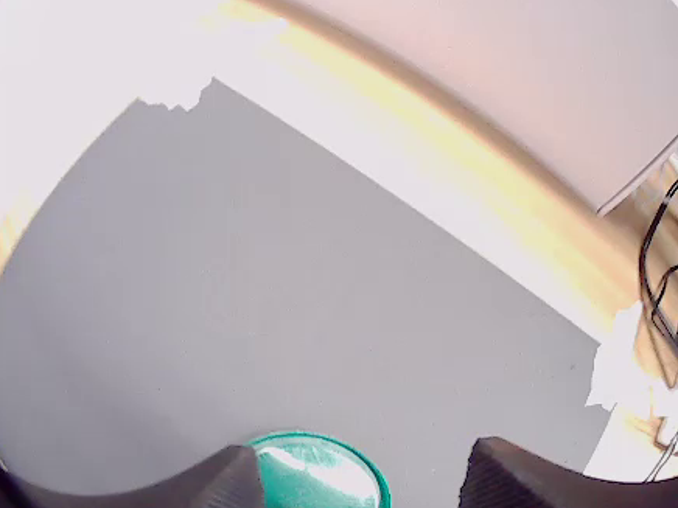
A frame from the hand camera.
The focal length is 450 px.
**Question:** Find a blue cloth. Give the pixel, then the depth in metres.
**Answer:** I don't see any blue cloth in this image.

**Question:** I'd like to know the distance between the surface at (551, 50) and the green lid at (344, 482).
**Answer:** ~0.264m

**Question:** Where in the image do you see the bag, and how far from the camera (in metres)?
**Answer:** I can't spot any bag.

